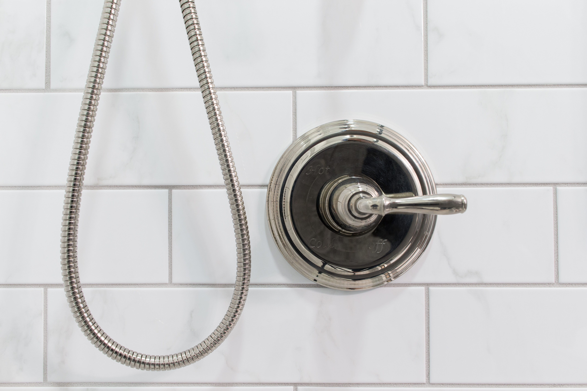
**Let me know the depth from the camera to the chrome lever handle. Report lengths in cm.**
35.7

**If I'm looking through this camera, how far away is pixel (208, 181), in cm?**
47.4

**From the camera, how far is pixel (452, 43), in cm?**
47.0

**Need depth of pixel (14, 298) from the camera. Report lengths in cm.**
47.9

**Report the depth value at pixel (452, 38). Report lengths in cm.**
46.9

